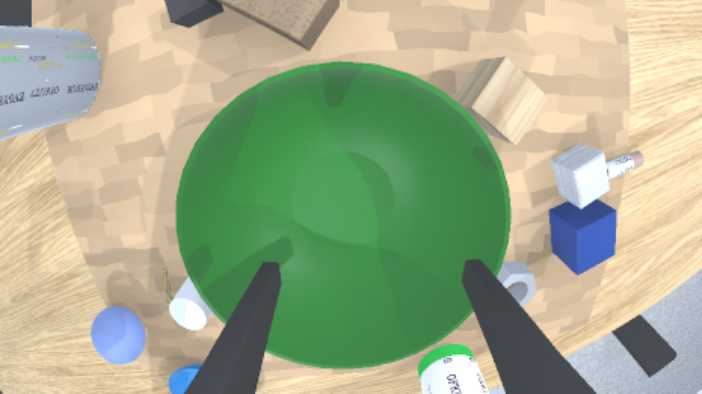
Input: In order to align with the block near x=581, y=175, should the arm translate left or right?
Output: Right
Input: Is the block near x=190, y=2 higher or lower than the gripper's aim point in the wrist camera, and by what distance? I need it in millimeters.
Output: Up 129 mm
Input: The nut — how much sideways and how much up or down to line up? I need it in millimeters.
Output: Right 124 mm; down 61 mm
Input: The nut: how far in front of the fingers, along the direction the hand points? I need it in millimeters.
Output: 83 mm
Input: Find: distance between gripper tips and the bowl near x=344, y=210. I need it in millimeters.
Output: 99 mm
Input: how far in front of the tool tip is the cube near x=583, y=234, along the approach
I need it in millimeters.
Output: 62 mm
